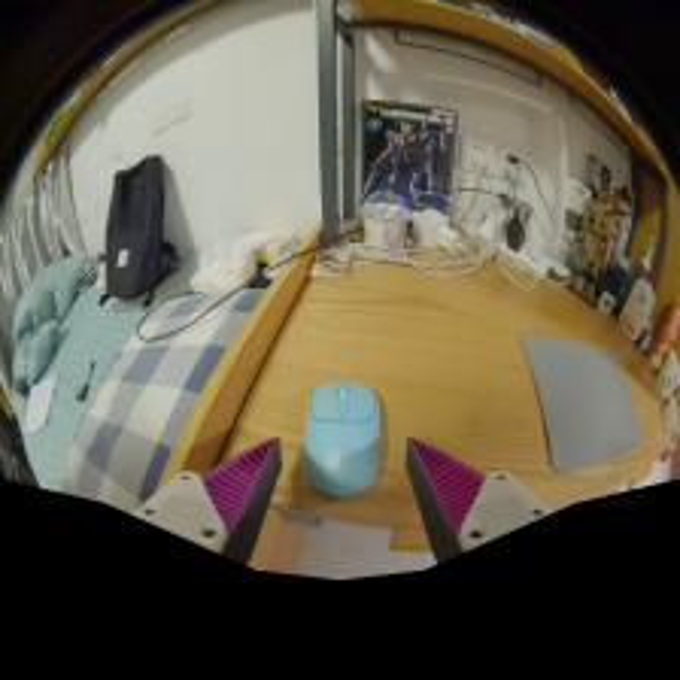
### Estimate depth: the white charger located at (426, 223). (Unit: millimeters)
471

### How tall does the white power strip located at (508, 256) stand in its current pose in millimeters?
28

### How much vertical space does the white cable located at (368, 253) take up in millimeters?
17

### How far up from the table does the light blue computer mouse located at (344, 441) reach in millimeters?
33

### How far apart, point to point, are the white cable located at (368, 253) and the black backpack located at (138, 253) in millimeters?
714

